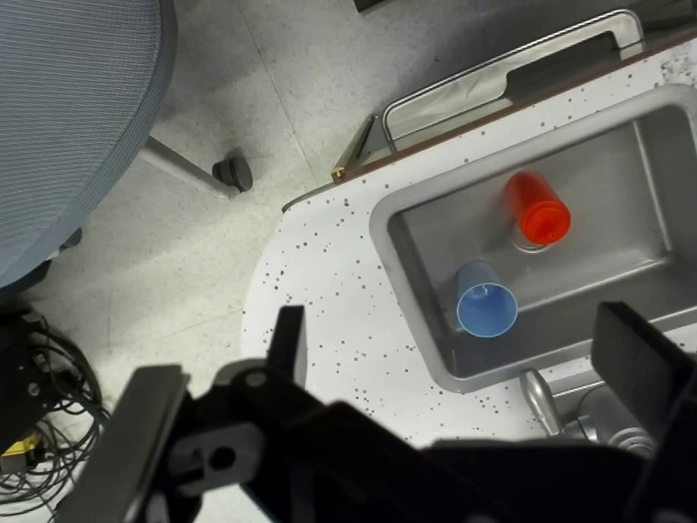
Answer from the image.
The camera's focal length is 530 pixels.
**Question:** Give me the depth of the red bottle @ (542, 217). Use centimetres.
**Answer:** That's 37.8 cm.

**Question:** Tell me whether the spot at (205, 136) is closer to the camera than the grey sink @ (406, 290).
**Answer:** No

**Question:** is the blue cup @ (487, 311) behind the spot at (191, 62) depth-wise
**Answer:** No

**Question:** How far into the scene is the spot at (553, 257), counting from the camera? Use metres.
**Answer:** It's about 0.479 m away.

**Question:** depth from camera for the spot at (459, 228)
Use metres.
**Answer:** That's 0.481 m.

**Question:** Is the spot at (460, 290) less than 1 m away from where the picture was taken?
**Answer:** Yes

